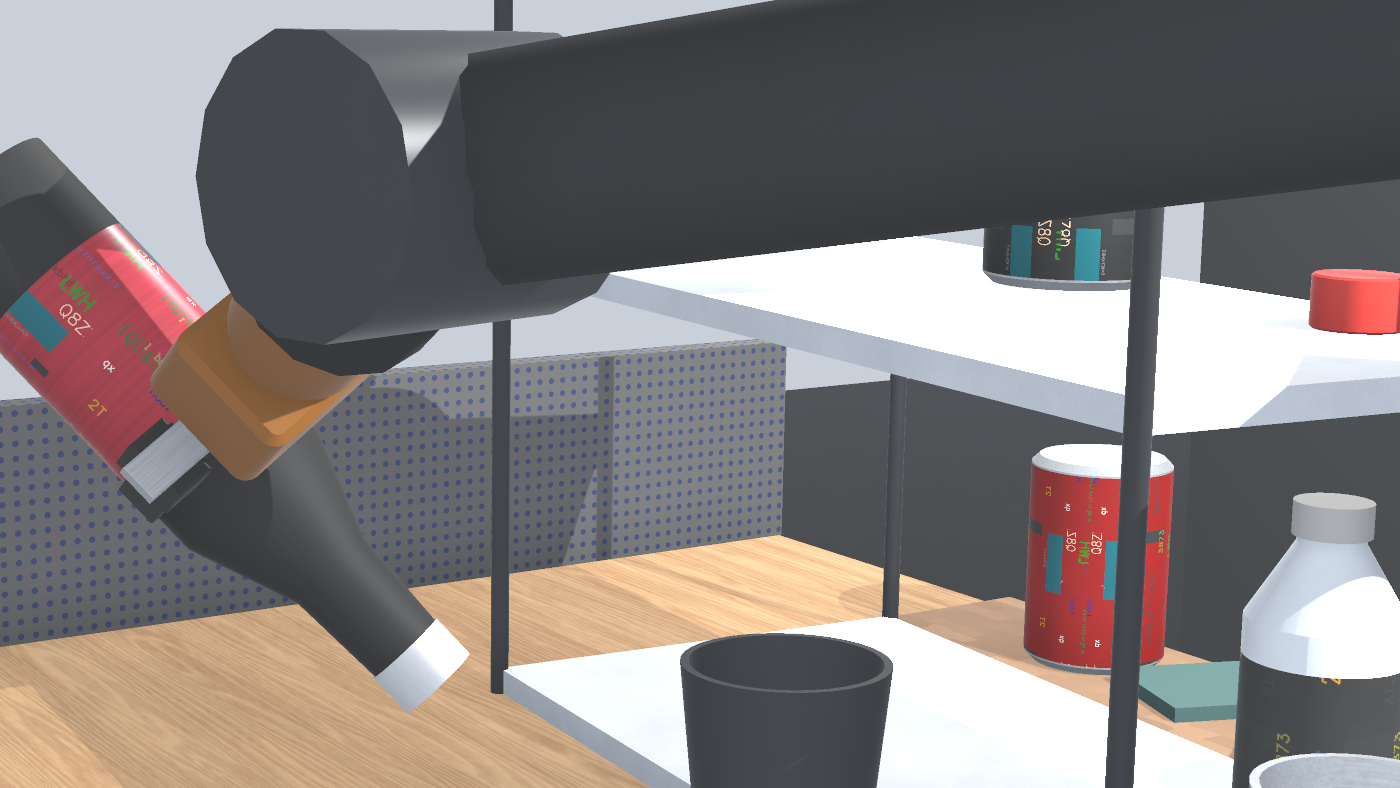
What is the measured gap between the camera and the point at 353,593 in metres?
0.779

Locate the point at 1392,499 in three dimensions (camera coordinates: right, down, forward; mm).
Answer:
(698, 106, 2300)

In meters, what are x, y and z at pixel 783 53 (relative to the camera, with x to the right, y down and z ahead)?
(0.019, -0.078, 0.522)

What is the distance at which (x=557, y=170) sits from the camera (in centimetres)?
54.8

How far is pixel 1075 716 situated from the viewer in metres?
1.074

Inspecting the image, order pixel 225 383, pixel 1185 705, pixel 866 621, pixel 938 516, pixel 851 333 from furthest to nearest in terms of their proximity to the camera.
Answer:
pixel 938 516 > pixel 866 621 > pixel 1185 705 > pixel 851 333 > pixel 225 383

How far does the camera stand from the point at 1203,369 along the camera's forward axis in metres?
0.760

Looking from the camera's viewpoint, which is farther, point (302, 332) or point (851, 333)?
point (851, 333)

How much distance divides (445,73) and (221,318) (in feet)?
0.521

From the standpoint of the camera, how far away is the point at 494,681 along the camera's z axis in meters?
1.132

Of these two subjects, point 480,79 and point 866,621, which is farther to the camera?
point 866,621

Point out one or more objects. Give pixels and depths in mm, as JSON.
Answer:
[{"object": "cylinder", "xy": [1355, 301], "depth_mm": 852}]

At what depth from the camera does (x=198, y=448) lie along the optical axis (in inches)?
28.16

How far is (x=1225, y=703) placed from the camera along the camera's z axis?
3.661 ft

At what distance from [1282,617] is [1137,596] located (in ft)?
0.523

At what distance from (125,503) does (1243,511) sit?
4.979 feet

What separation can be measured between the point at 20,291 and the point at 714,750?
0.916 feet

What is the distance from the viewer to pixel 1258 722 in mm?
851
